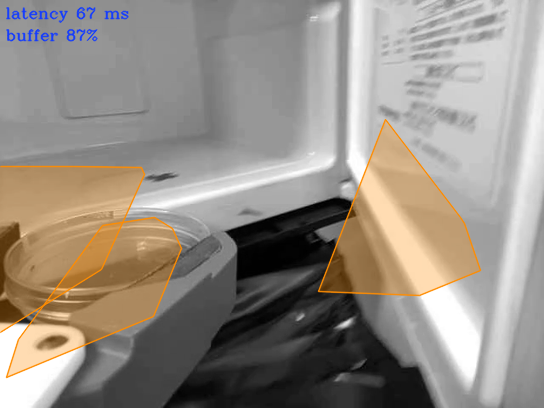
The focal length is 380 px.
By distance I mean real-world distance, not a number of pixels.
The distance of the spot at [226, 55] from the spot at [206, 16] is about 1.9in.
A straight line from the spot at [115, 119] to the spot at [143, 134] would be 1.4in long.
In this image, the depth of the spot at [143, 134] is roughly 18.3in.
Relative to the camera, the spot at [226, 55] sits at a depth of 16.8in.
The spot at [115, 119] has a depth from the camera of 17.6in.
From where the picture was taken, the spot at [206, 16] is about 16.8in away.
